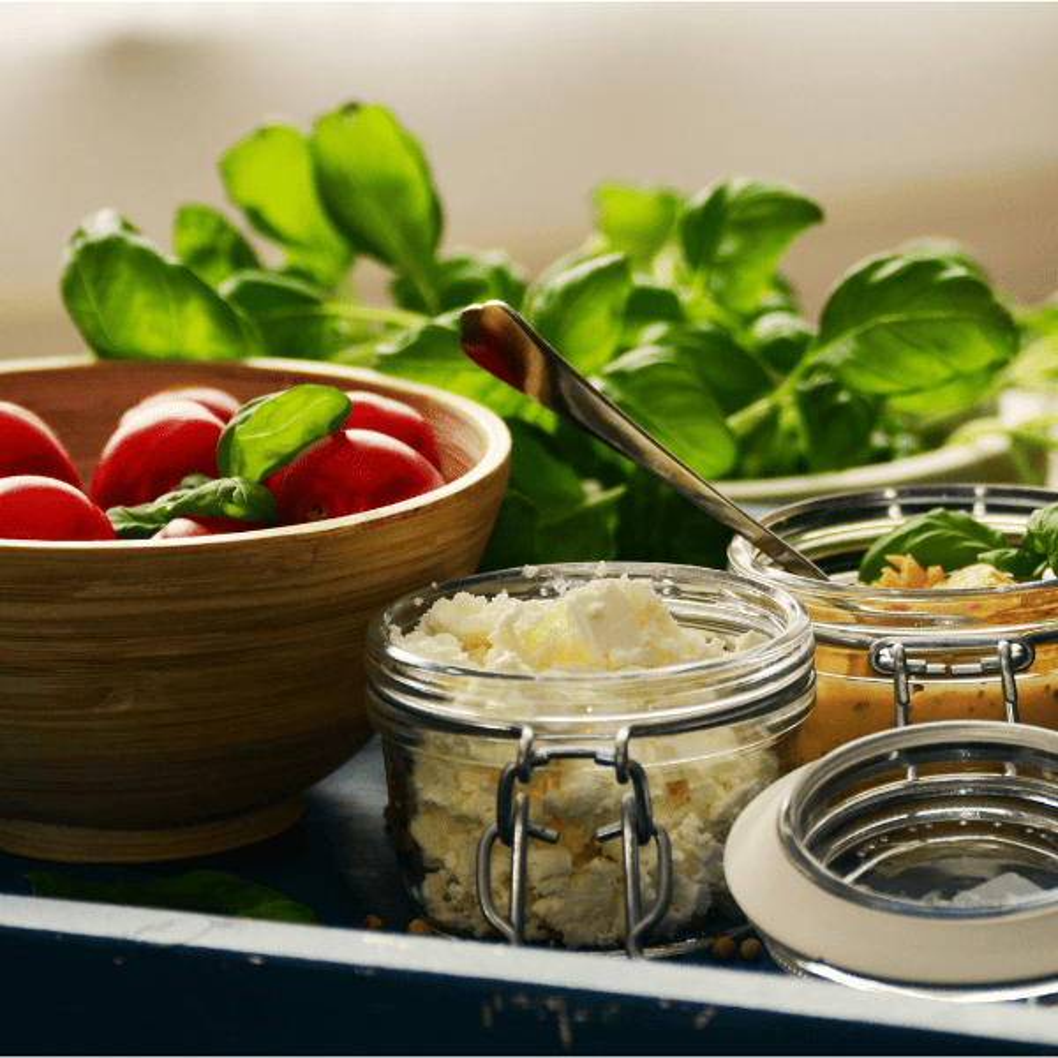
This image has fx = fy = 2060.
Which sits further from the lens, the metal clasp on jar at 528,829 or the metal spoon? the metal spoon
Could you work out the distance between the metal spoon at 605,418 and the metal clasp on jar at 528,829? 11.9cm
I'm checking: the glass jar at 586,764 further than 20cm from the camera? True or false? true
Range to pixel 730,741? 46.8cm
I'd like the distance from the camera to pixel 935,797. 46.4cm
